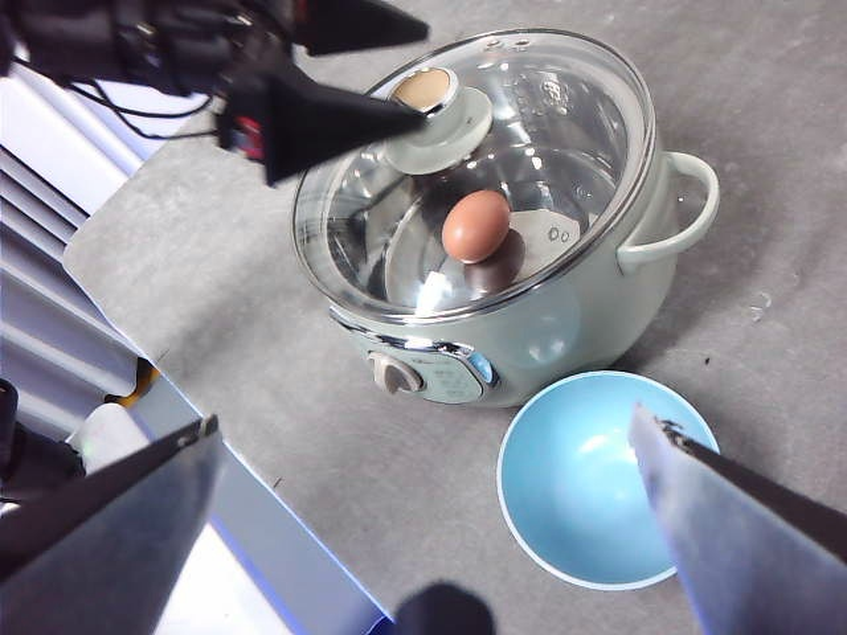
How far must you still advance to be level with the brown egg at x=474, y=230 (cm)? Something like 29.5 cm.
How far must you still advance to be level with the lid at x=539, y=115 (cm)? Something like 33.5 cm.
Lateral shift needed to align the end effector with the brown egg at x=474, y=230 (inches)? Something like 1.1 in to the right.
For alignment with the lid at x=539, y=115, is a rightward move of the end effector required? yes
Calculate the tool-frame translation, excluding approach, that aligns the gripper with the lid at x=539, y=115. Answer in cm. The gripper should go 7.6 cm to the right and 5.1 cm up.
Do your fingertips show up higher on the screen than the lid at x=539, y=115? No.
